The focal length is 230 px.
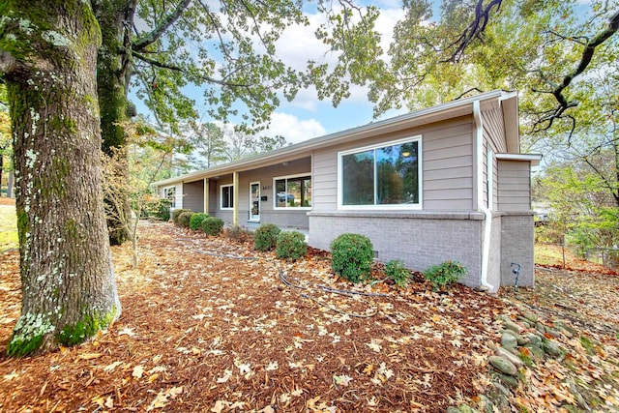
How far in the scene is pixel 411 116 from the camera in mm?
4480

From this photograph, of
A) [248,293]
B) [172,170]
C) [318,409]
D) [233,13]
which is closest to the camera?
[318,409]

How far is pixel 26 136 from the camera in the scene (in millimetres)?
2107

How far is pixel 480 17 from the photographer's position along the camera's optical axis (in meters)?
7.19

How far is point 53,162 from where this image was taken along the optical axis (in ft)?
7.19

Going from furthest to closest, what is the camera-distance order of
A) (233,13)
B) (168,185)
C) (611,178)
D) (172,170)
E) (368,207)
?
(172,170) → (168,185) → (611,178) → (233,13) → (368,207)

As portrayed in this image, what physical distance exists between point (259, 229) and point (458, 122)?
5319 mm

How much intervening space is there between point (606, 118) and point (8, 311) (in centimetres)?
1781

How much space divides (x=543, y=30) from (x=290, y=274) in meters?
12.3

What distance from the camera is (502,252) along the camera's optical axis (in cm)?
633

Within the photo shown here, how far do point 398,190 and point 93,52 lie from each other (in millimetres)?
5172

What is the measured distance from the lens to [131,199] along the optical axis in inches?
198

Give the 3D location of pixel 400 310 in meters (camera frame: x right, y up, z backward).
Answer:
(1.31, -1.50, -3.37)

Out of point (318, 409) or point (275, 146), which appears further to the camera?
point (275, 146)

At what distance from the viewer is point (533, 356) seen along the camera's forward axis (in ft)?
9.20

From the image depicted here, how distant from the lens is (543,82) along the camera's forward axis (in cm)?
935

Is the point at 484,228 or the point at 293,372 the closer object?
the point at 293,372

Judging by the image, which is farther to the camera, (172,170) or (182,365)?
(172,170)

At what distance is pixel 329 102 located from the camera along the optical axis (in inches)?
362

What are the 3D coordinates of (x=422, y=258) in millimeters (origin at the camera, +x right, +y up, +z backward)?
(2245, -1041, -4680)

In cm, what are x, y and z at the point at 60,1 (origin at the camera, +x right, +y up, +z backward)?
(-239, 197, -225)

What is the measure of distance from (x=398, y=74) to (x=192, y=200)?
44.1ft

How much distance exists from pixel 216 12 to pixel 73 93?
8.23 metres
